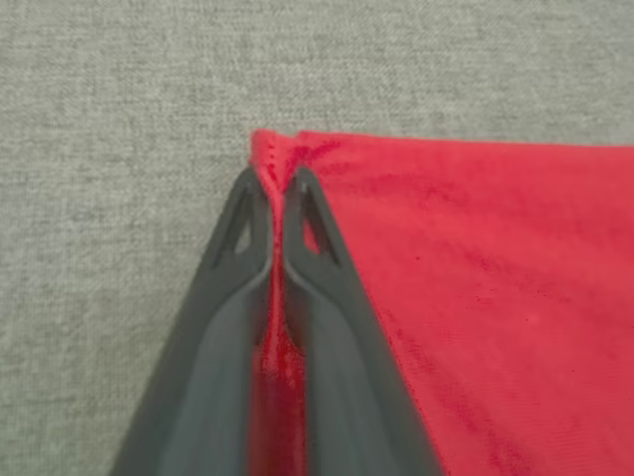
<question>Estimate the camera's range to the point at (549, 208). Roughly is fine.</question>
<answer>Roughly 11 cm</answer>
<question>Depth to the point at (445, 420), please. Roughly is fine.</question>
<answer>Roughly 9 cm</answer>
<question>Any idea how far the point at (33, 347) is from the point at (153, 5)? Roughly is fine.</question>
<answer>Roughly 8 cm</answer>
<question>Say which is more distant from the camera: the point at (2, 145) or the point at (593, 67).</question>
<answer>The point at (593, 67)</answer>
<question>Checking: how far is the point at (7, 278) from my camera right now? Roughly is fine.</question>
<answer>Roughly 9 cm</answer>
